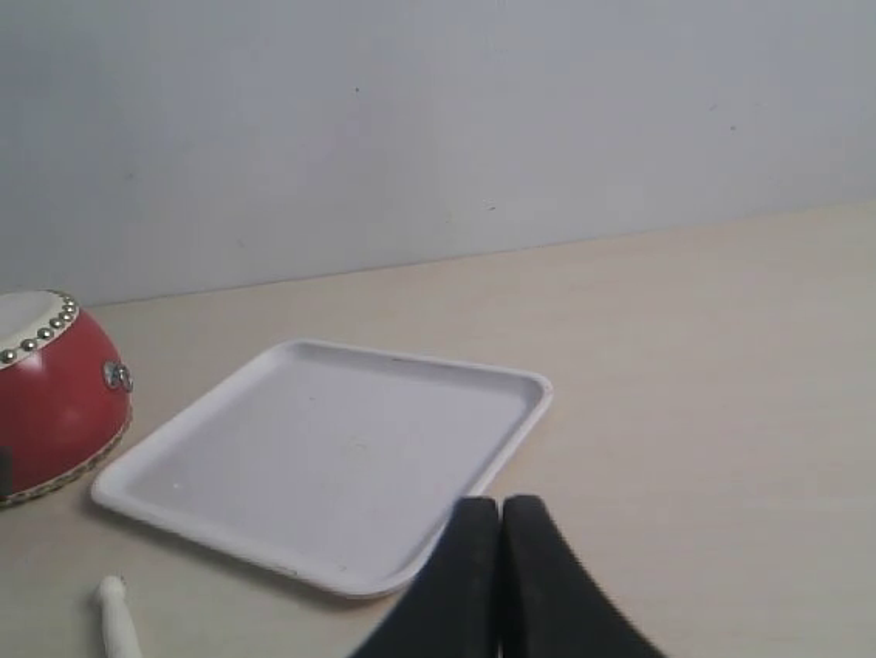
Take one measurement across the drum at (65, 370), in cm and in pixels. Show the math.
Actual span ≈ 13.4 cm
Edges: (65, 294), (65, 483)
Span in the image = 483 - 294 = 189 px
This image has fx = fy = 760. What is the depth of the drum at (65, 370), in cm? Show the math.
Distance = focal length · actual span / span in the image = 760 · 13.4 / 189 = 53.9 cm
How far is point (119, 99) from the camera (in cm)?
68.5
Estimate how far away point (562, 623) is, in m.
0.080
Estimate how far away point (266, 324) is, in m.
0.687
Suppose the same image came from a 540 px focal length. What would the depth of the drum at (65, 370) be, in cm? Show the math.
Distance = focal length · actual span / span in the image = 540 · 13.4 / 189 = 38.3 cm
